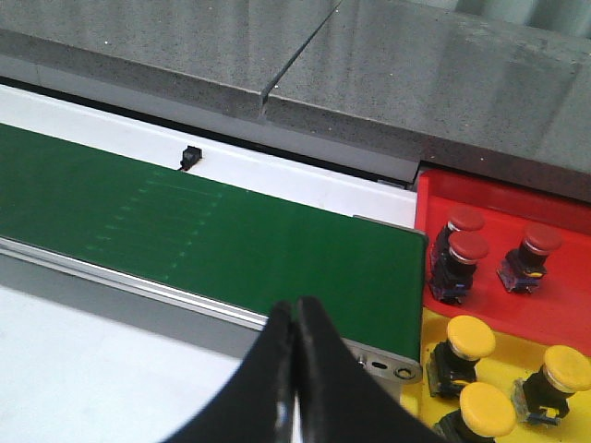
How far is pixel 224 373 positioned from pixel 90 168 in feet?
0.83

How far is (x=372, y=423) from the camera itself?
64mm

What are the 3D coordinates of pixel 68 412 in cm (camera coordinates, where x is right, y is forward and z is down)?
(-17.4, 35.7, 15.7)

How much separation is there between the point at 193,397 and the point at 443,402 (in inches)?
8.40

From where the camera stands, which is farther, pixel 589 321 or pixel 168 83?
pixel 168 83

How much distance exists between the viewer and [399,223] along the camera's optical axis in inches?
22.72

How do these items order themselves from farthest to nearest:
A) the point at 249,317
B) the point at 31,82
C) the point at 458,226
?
the point at 31,82 → the point at 458,226 → the point at 249,317

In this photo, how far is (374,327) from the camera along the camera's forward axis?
0.37m

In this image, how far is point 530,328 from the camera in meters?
0.47

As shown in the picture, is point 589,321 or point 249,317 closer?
point 249,317

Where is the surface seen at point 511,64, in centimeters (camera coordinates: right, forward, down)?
(38.8, 81.5, -26.1)

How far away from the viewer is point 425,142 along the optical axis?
578 millimetres

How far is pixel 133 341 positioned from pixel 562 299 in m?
0.45

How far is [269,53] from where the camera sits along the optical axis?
704 mm

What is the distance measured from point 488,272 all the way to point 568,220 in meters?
0.17

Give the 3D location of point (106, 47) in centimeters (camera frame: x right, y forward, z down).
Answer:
(-26.1, 64.4, -23.0)

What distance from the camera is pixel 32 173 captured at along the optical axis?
46.2 centimetres

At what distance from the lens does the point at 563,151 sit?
1.899 ft

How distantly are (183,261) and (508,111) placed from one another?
0.51m

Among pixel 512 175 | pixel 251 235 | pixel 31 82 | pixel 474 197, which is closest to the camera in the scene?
pixel 251 235

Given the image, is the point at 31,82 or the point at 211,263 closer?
the point at 211,263

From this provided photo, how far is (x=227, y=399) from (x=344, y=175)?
1.916ft

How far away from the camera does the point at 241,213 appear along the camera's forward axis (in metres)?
0.45
